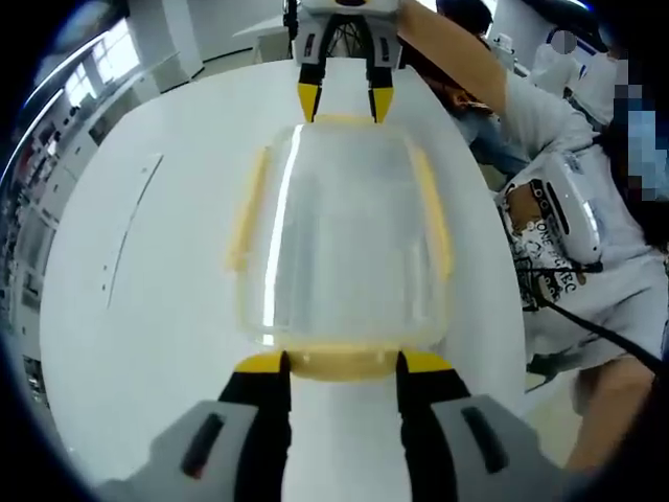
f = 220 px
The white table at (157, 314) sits 7.3 in from the camera.
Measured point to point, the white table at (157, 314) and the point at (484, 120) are 45.4 in apart.
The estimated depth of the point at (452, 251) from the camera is 8.7 in.
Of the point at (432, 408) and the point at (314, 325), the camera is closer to the point at (432, 408).
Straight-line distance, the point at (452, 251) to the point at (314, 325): 6.4 in.
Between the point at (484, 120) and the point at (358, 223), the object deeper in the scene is the point at (484, 120).
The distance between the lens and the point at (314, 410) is 6.2 in.
